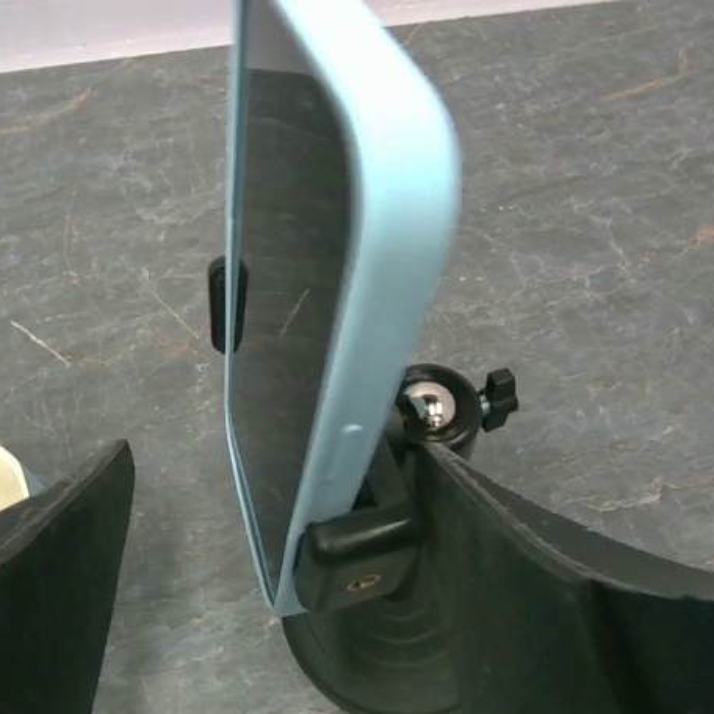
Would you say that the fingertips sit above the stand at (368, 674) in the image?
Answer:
Yes
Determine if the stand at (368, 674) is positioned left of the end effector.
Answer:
No
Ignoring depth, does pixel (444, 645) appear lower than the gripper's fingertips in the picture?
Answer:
Yes
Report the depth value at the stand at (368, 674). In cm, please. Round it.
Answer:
Approx. 27 centimeters
